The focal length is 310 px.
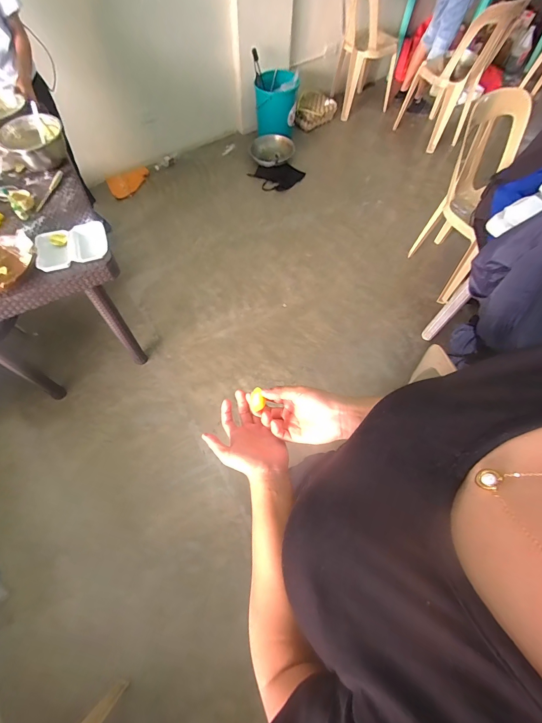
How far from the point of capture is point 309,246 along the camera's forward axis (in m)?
1.830

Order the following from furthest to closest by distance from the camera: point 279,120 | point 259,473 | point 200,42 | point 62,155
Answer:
point 279,120 > point 200,42 > point 62,155 > point 259,473

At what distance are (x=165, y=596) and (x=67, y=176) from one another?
5.088 feet

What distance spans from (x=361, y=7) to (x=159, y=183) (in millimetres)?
1335

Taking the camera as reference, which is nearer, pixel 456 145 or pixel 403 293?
pixel 403 293

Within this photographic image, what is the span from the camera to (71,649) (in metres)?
0.906

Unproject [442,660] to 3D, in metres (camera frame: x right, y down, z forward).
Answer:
(0.084, 0.148, 0.137)

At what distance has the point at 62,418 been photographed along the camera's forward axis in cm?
137.3

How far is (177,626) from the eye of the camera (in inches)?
37.62

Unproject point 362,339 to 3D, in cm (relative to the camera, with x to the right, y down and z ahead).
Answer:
(44.6, -8.6, 158.5)

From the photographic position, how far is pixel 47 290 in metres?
0.958

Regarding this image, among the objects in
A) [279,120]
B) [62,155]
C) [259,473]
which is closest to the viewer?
[259,473]

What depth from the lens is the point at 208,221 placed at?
189.3 cm

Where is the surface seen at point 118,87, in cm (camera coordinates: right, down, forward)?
(-79.0, -136.3, 173.4)

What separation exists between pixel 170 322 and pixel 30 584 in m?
1.243

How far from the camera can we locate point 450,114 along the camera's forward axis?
2010 mm

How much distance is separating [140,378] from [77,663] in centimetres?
109.3

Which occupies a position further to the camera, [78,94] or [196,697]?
[78,94]

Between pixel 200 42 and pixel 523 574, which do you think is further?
pixel 200 42

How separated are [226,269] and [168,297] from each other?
35.1 centimetres

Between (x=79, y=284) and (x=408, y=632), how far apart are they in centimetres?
115.5

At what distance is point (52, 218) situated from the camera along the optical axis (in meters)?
1.074

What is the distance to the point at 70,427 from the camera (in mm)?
1328
